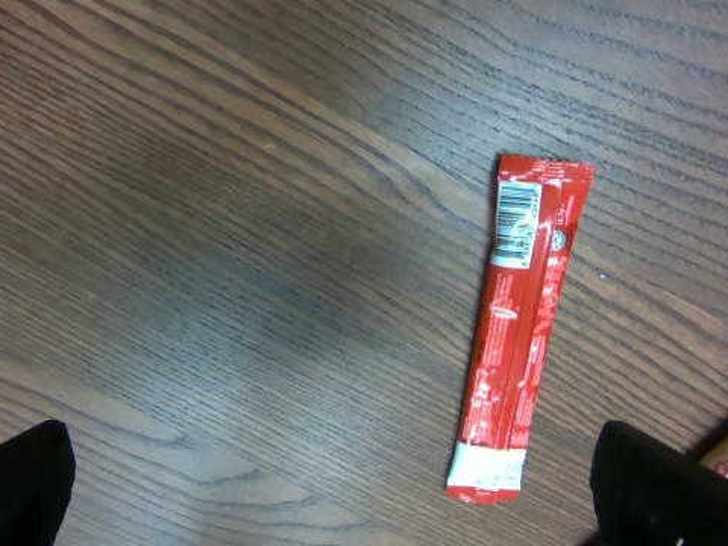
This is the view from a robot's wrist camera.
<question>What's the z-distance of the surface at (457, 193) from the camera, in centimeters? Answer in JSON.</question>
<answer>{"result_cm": 19.8}</answer>
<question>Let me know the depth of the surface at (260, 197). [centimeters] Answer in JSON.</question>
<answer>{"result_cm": 19.6}</answer>
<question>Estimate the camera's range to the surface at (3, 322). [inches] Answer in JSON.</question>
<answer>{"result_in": 8.2}</answer>
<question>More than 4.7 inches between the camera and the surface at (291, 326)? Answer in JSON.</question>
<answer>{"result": true}</answer>
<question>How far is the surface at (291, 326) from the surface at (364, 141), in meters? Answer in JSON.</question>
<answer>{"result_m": 0.084}</answer>
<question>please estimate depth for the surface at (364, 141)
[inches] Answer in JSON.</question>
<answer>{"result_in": 7.5}</answer>
